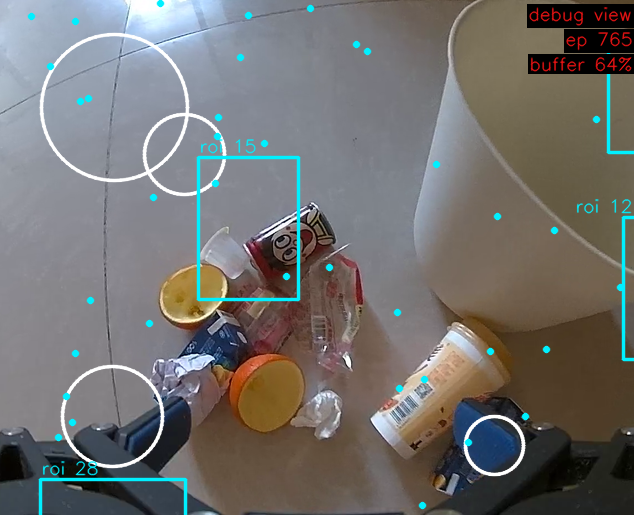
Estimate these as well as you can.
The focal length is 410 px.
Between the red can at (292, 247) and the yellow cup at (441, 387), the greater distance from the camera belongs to the red can.
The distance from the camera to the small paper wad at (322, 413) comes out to 36.5 centimetres.
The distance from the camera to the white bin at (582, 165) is 37.0 centimetres.
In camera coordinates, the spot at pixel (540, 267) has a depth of 21.0 centimetres.
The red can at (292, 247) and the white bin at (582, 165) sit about 32.6 centimetres from each other.
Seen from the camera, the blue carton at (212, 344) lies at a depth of 37.8 centimetres.
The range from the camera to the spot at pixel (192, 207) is 48.4 centimetres.
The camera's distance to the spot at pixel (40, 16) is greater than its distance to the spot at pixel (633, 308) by 30.7 centimetres.
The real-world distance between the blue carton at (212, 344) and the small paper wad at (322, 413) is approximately 12.3 centimetres.
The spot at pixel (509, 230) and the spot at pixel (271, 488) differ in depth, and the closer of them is the spot at pixel (509, 230).
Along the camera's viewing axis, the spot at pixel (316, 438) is 38.3 centimetres out.
